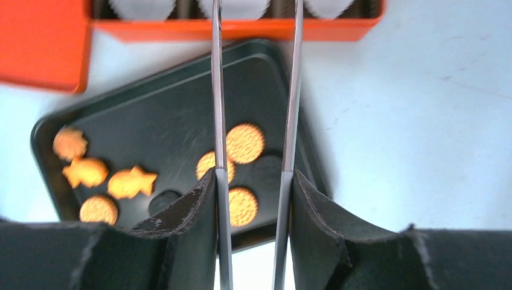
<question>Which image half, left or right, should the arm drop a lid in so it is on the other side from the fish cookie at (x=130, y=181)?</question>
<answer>Right.</answer>
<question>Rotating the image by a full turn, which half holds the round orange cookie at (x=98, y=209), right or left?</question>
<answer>Left.</answer>
